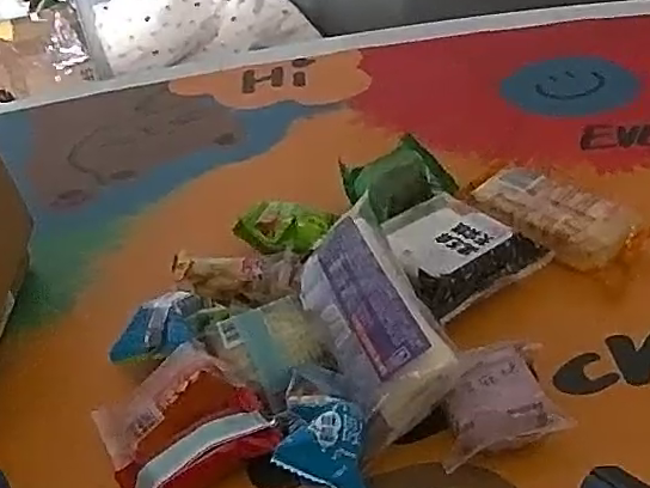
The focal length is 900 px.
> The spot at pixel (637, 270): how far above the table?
0 millimeters
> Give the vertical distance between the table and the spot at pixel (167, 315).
32 millimeters
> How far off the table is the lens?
286 millimeters
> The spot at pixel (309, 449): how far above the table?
29 millimeters
